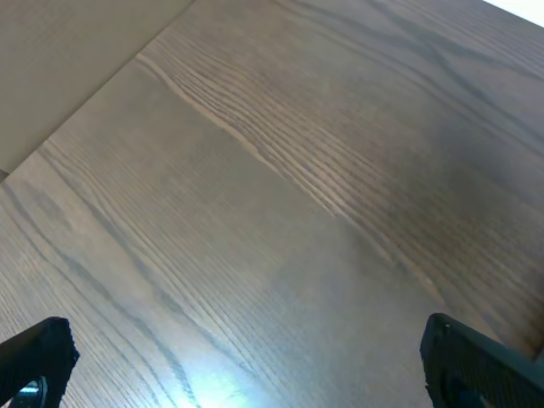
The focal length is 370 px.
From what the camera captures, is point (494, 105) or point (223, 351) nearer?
point (223, 351)

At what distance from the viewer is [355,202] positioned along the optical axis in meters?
0.427

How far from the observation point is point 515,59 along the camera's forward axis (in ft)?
1.534

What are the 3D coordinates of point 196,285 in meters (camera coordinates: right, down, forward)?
(-0.086, 0.092, 0.412)

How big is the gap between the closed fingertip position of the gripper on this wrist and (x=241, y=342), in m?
0.315

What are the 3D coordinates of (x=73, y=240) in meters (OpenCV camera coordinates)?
(-0.251, 0.047, 0.442)

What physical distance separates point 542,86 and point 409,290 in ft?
0.948

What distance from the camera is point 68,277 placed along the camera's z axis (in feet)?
1.402

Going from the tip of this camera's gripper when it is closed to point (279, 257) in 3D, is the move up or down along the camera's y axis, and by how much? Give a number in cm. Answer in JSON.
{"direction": "down", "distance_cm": 2.6}

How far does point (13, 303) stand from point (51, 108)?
0.263 m

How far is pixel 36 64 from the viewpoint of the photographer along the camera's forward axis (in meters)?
0.430

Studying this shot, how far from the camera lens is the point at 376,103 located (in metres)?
0.465

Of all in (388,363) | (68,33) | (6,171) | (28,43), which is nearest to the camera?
(388,363)

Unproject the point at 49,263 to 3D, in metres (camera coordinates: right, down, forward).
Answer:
(-0.279, 0.075, 0.436)

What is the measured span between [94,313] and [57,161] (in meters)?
0.219

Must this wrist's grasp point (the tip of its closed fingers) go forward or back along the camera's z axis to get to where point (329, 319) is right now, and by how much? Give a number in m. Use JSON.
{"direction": "forward", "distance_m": 0.294}

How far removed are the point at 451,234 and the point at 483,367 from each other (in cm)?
36.6

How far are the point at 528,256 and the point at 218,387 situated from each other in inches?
13.49

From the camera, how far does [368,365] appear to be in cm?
37.2

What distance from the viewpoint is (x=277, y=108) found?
0.476 meters

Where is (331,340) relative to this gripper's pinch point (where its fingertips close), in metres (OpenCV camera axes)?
(0.069, 0.106, 0.287)

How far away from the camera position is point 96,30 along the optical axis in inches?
18.26

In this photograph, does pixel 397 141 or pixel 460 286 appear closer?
pixel 460 286

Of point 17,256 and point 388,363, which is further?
point 17,256

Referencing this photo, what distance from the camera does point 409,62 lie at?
1.573ft

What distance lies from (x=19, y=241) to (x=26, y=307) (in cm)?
8.7

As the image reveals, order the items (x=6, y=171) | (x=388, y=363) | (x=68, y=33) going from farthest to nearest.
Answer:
1. (x=6, y=171)
2. (x=68, y=33)
3. (x=388, y=363)
